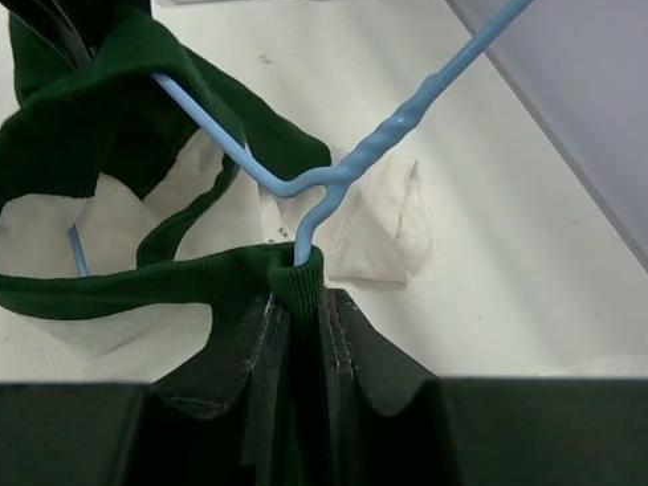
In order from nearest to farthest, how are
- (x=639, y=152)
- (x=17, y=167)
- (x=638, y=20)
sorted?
(x=17, y=167) → (x=638, y=20) → (x=639, y=152)

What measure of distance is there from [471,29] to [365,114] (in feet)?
0.835

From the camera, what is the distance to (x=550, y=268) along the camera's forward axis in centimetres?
52.6

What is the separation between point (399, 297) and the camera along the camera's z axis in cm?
46.2

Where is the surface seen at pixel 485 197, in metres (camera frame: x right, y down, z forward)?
(0.167, -0.047, 0.546)

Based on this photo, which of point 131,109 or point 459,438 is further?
point 131,109

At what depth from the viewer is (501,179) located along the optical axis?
0.565 metres

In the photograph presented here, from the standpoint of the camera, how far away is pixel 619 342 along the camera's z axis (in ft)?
1.658

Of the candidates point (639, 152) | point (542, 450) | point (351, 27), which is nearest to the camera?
point (542, 450)

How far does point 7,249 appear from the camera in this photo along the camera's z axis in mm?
175

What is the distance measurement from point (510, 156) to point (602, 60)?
14.1cm

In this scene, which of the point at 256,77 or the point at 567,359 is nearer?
the point at 567,359

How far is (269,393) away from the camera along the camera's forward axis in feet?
0.276

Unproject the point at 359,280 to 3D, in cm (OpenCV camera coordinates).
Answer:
(3.1, 3.2, 46.0)

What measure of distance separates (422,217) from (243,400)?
0.454 m

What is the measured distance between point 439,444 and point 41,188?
0.191 metres

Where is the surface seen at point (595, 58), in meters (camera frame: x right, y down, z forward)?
(0.298, -0.202, 0.573)

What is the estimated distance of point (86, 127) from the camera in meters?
0.180

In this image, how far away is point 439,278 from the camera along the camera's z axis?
48.3 centimetres

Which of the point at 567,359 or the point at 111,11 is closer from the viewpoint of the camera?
the point at 111,11

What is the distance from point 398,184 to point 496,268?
123 millimetres

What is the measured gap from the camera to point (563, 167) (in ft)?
1.971
